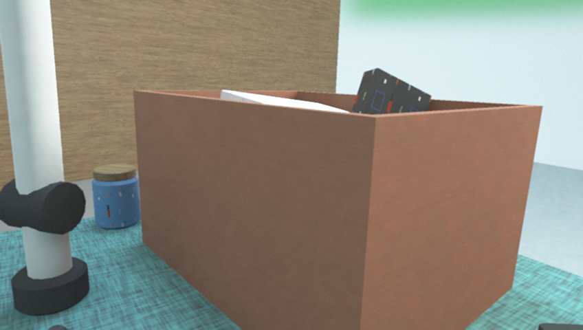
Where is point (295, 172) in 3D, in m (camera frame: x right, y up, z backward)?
(0.003, -0.005, -0.286)

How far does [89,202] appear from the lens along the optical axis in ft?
8.615

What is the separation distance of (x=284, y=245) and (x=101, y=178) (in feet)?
1.312

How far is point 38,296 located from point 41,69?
0.221m

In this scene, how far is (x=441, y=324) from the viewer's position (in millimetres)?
344

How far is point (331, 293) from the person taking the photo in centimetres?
27.2

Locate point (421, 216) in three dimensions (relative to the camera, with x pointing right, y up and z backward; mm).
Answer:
(96, -38, -284)

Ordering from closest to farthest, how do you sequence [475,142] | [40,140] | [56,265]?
[475,142]
[40,140]
[56,265]

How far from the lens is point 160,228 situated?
1.654 ft

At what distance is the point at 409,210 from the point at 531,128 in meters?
0.233

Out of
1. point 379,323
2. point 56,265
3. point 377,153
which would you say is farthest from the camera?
point 56,265

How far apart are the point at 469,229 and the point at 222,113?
0.819 ft

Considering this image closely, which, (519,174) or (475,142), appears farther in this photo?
(519,174)

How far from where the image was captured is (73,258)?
1.425ft

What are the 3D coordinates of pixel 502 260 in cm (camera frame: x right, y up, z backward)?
(23.3, -10.5, -42.3)

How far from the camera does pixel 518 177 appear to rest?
1.338 feet

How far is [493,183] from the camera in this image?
0.365 meters

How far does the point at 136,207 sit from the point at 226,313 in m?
0.303

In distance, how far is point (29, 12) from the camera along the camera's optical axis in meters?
0.344

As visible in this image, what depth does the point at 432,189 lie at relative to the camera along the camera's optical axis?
0.940ft

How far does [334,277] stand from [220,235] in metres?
0.155

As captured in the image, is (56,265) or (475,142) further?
(56,265)

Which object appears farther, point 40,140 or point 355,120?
point 40,140
